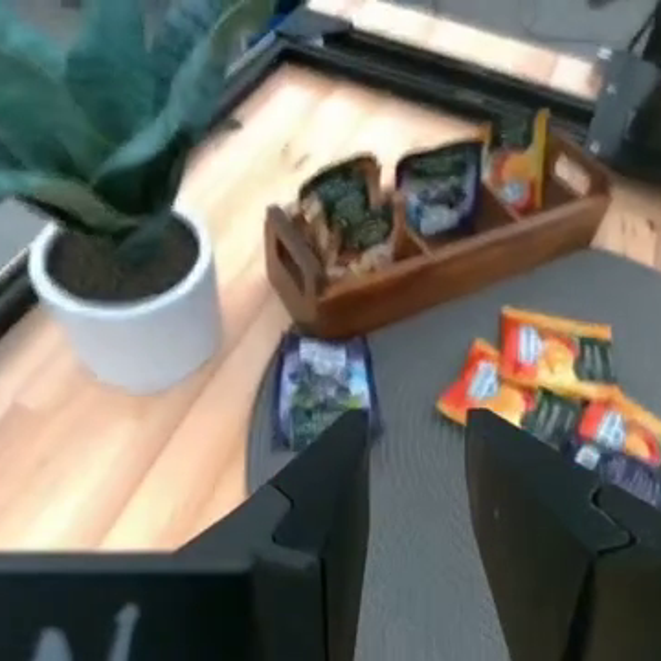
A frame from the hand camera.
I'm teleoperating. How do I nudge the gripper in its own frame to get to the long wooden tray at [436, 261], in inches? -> Right 1.3 in, down 1.1 in, forward 10.7 in.
